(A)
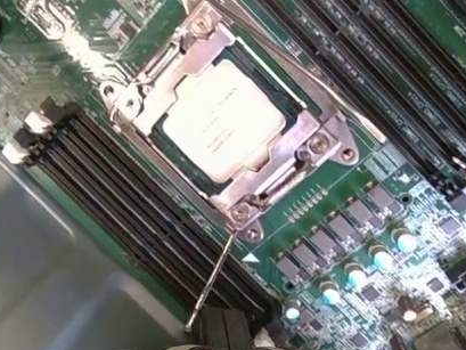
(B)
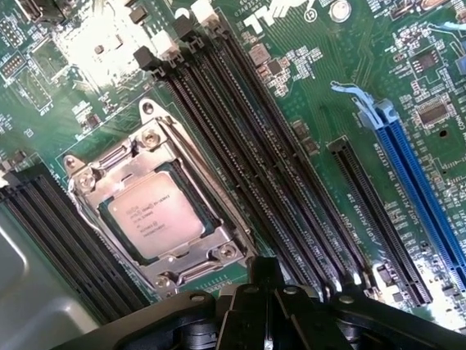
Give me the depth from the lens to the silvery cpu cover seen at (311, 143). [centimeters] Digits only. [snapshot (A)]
19.2
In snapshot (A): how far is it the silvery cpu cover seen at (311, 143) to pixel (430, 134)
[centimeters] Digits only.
4.7
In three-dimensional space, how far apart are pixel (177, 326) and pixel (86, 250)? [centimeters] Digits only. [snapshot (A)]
6.3
